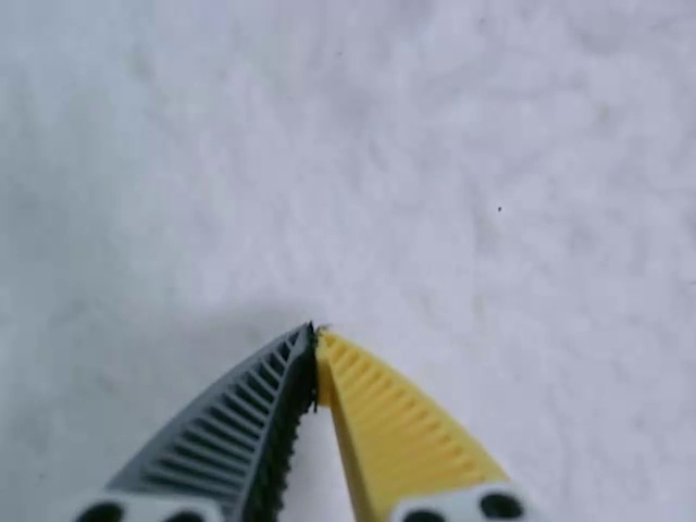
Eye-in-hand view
what is distance of point [147, 395] to the camera
In cm, please. Round it. Don't use digits. fourteen centimetres
How much distance separates the camera from point [470, 116] in cm? Round it. Don't use digits. fifteen centimetres
How far is point [363, 32] from me, looking through this camera in cm? Round it. Don't use digits. fifteen centimetres
How far back from the lens is point [159, 282] in cm? Round it. Don't use digits. fifteen centimetres
Depth reading at point [462, 206] in cm? Round it. Don't use digits. fourteen centimetres
Find the depth of point [40, 81]. In cm, please. Round it. Don't use digits. sixteen centimetres
